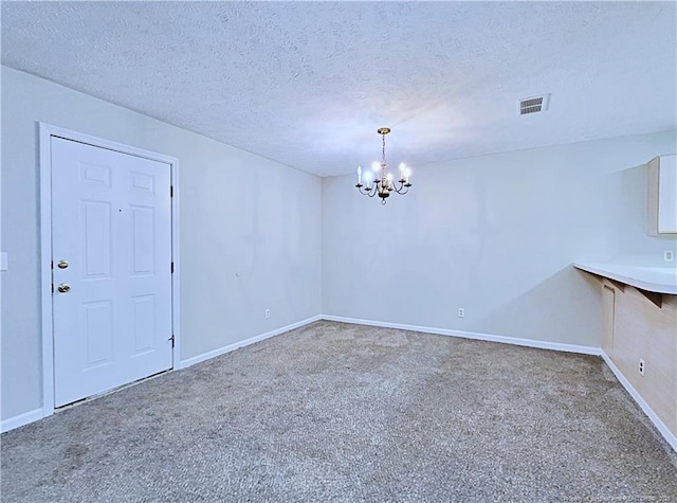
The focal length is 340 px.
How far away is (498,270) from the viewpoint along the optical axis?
448cm

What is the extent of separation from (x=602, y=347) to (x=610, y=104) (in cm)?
266

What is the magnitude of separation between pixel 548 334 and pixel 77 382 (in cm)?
496

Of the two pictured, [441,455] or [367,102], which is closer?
[441,455]

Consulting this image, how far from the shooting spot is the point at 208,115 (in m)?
3.14

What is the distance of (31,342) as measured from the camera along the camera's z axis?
2.45 meters

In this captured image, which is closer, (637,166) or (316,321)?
(637,166)

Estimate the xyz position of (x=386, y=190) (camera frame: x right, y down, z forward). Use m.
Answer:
(0.49, -0.62, 3.43)

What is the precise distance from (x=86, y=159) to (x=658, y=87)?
458 cm

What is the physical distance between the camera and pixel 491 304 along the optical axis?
453cm

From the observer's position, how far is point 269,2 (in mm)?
1688

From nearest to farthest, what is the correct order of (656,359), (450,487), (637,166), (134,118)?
(450,487) → (656,359) → (134,118) → (637,166)

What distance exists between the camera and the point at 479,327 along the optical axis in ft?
15.1

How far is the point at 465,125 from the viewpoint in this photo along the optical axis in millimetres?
3391

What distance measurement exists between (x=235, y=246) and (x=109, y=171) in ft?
5.15

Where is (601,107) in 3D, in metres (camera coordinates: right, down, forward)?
(2.32, -1.27, 2.97)

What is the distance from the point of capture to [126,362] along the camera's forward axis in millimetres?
3061

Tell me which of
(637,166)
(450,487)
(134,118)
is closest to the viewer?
(450,487)

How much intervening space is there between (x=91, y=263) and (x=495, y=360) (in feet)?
13.4

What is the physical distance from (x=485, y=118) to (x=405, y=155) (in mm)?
1398

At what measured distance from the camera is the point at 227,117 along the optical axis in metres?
3.17

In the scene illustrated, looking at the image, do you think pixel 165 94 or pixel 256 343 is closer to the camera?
pixel 165 94

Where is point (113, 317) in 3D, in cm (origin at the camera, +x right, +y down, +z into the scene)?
(-198, 58, 297)
